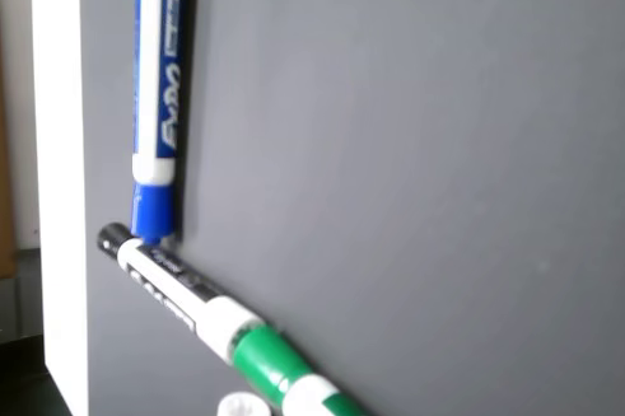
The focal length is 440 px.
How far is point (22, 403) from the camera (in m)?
2.089
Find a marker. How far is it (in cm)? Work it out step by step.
Position in the image: (153, 171)
Edge pixels: (136, 87), (180, 88)
Apparent size = sqrt((180 - 136)**2 + (88 - 87)**2) = 44 px
Actual size ~ 1.7 cm
Depth = focal length * actual size / apparent size = 440 * 1.7 / 44 = 17.0 cm
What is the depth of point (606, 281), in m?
0.074
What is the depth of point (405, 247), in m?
0.103
